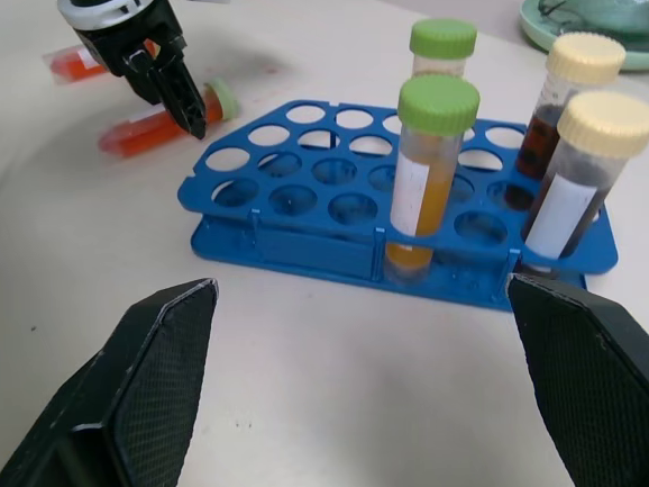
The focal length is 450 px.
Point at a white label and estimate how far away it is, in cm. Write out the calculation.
Position in the image: (567, 200)
Edges: (541, 208), (576, 225)
Apparent size = sqrt((576 - 541)**2 + (225 - 208)**2) = 39 px
Actual size ~ 1.7 cm
Depth = focal length * actual size / apparent size = 450 * 1.7 / 39 = 19.6 cm
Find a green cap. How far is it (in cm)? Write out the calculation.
Position in the image: (437, 104)
Edges: (399, 99), (476, 110)
Apparent size = sqrt((476 - 399)**2 + (110 - 99)**2) = 78 px
Actual size ~ 3.2 cm
Depth = focal length * actual size / apparent size = 450 * 3.2 / 78 = 18.5 cm
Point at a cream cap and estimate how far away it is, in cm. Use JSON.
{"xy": [604, 124], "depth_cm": 17.1}
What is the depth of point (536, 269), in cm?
22.5
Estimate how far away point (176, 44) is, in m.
0.30
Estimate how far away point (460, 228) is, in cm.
24.3
